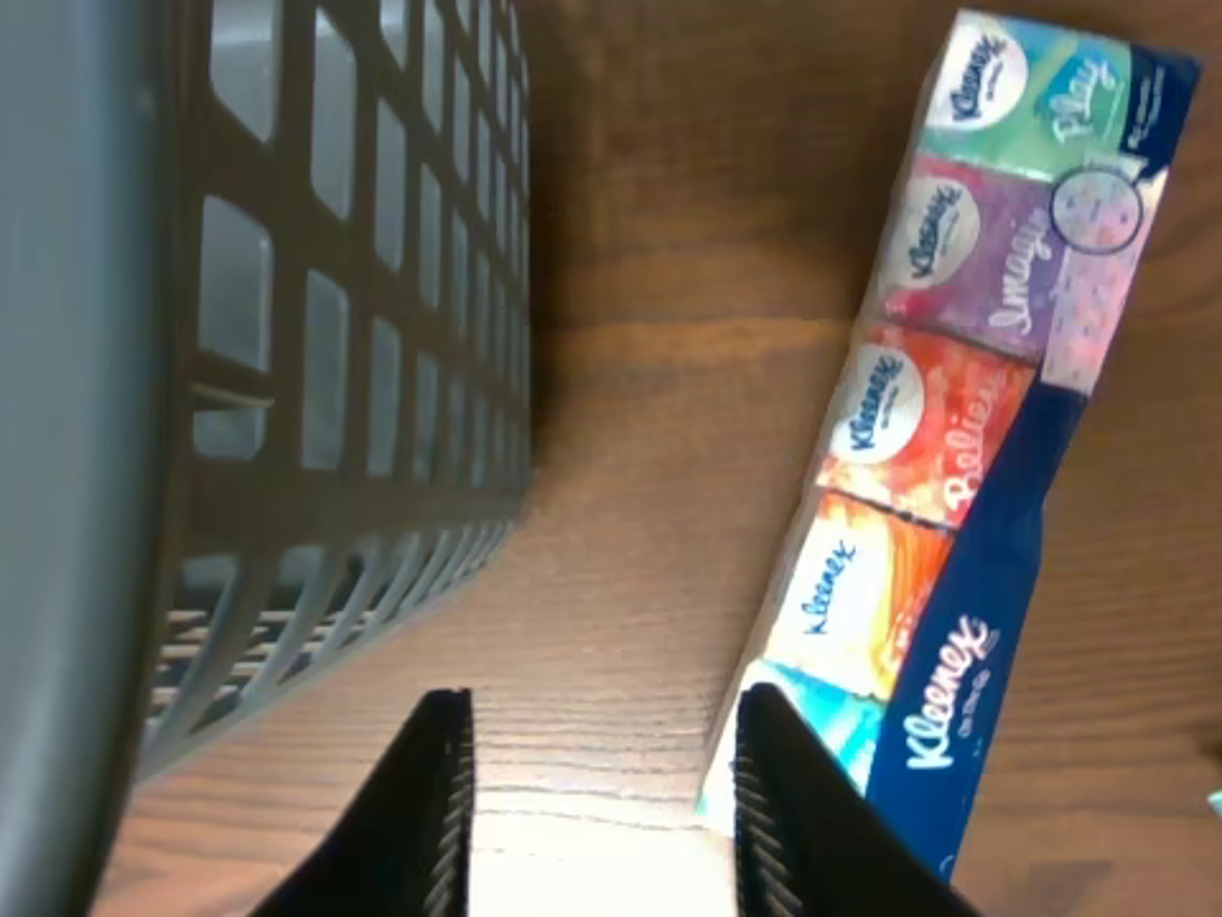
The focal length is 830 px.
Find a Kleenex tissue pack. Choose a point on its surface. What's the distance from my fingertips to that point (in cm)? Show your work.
Where the fingertips would meet: at (612, 758), depth ~ 9.5 cm
Kleenex tissue pack: at (1047, 131), depth ~ 24.8 cm
Ahead = object depth - fingertip depth = 24.8 - 9.5 = 15.3 cm
Right of the fingertips ~ 13.2 cm
Down from the fingertips ~ -13.3 cm
Distance = sqrt(ahead**2 + right**2 + down**2) = sqrt(15.3**2 + 13.2**2 + (-13.3)**2) = 24.2 cm
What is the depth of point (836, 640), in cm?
24.0
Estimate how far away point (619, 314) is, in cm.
32.1
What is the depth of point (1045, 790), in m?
0.281
